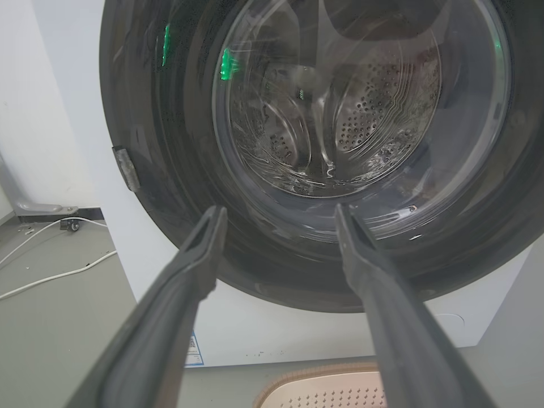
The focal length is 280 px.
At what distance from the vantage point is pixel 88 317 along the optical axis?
0.689 m

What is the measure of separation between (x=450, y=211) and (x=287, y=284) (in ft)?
0.756

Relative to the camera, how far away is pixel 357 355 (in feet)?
1.713

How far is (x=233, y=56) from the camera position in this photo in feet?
0.925

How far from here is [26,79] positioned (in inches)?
31.87

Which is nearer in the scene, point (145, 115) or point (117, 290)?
point (145, 115)

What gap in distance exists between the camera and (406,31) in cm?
28.5

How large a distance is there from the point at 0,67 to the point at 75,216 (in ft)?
1.676

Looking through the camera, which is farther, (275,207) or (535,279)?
(535,279)

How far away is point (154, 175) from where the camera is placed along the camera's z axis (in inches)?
11.57

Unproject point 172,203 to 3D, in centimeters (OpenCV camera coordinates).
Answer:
(-10.9, 0.0, 31.1)

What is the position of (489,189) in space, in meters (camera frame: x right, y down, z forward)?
(0.259, -0.017, 0.315)

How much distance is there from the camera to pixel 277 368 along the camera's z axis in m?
0.546

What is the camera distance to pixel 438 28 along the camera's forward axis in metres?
0.275

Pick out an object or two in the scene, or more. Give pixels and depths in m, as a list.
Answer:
- door [181, 141]: 0.291 m

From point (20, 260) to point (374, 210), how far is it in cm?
106.5

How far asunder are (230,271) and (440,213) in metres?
0.278

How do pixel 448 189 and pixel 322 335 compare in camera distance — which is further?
pixel 322 335
